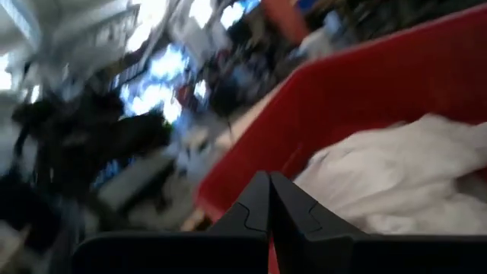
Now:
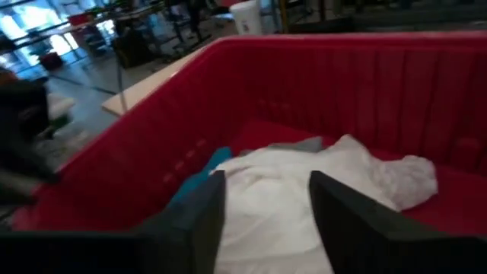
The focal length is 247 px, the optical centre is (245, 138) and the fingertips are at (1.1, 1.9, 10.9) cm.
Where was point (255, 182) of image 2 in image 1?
[345, 155]
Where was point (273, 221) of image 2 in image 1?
[362, 175]
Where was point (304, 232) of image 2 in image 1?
[390, 178]
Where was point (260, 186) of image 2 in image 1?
[349, 156]
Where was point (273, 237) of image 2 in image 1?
[364, 185]
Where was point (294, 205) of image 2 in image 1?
[378, 162]
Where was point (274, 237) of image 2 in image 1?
[365, 186]
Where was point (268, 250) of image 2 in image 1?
[363, 193]
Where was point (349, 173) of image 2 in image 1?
[426, 136]
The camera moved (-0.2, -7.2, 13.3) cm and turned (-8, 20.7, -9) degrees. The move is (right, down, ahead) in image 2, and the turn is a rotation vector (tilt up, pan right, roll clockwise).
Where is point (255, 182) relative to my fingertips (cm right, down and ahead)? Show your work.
Same point in image 1: (345, 155)
Lens distortion: small
Without the rotation = (345, 155) rotated by (8, -20.7, 9) degrees = (250, 128)
Shift in y = 128 - 182 = -54 px
Pixels from centre = 128 - 138 = -10 px
Depth = (focal length · move down - pixels from centre · move ahead) / shift = (247 · (-7.2) - (-10) · 13.3) / (-54) = (-1778.4 - (-133)) / (-54) = -1645.4 / (-54) = 30.5 cm
Right of the camera = (x - centre x) · depth / focal length = (255 - 245) · 30.5 / 247 = 1.2 cm
Down from the camera = (y - centre y) · depth / focal length = (182 - 138) · 30.5 / 247 = 5.4 cm
Offset = (right, down, depth) - fingertips = (1.2, 5.4, 30.5) - (1.1, 1.9, 10.9) = (0.1, 3.5, 19.6) cm
Would the fingertips close on that exact spot? no
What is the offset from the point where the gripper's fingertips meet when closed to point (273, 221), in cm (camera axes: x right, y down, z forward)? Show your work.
Same point in image 1: (362, 175)
Lens distortion: small
Without the rotation = (362, 175) rotated by (8, -20.7, 9) degrees = (261, 148)
Shift in y = 148 - 221 = -73 px
Pixels from centre = 148 - 138 = 10 px
Depth = (focal length · move down - pixels from centre · move ahead) / shift = (247 · (-7.2) - 10 · 13.3) / (-73) = (-1778.4 - 133) / (-73) = -1911.4 / (-73) = 26.2 cm
Right of the camera = (x - centre x) · depth / focal length = (273 - 245) · 26.2 / 247 = 3.0 cm
Down from the camera = (y - centre y) · depth / focal length = (221 - 138) · 26.2 / 247 = 8.8 cm
Offset = (right, down, depth) - fingertips = (3.0, 8.8, 26.2) - (1.1, 1.9, 10.9) = (1.9, 6.9, 15.3) cm
Would the fingertips close on that exact spot? no
